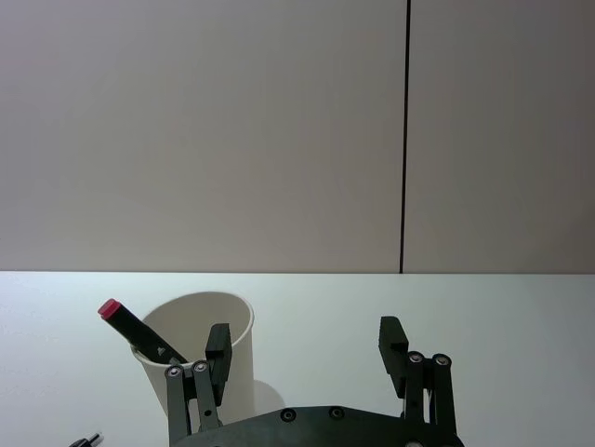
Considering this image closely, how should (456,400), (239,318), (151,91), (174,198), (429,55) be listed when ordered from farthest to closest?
(174,198)
(151,91)
(429,55)
(456,400)
(239,318)

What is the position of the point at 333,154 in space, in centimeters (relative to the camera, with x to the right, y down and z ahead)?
(4.9, -8.9, 46.8)

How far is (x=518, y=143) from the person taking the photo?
1.406ft

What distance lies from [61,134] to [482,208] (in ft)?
1.894

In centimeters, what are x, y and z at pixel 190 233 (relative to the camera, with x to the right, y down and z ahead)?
(-15.6, 1.4, 54.7)

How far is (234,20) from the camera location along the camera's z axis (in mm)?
421

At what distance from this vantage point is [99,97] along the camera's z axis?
47.9 centimetres

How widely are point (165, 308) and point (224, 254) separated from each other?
0.849 ft

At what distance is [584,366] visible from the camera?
0.351 metres

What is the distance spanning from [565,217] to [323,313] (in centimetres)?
32.7

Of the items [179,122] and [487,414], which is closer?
[487,414]

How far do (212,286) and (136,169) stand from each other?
19.8 centimetres

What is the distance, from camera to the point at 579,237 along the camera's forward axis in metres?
0.463

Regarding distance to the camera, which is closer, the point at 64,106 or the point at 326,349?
the point at 326,349

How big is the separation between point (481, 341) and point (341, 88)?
12.77 inches

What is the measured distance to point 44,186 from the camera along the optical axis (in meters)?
0.546

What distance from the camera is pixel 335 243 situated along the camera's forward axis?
52.0 cm

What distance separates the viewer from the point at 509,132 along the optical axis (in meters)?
0.425

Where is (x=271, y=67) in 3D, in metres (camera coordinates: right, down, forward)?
(-0.027, -0.187, 0.436)

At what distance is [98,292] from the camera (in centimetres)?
53.4

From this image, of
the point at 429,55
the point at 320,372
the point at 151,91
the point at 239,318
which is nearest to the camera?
the point at 239,318

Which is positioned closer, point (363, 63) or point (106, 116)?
point (363, 63)

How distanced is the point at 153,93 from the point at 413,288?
424mm
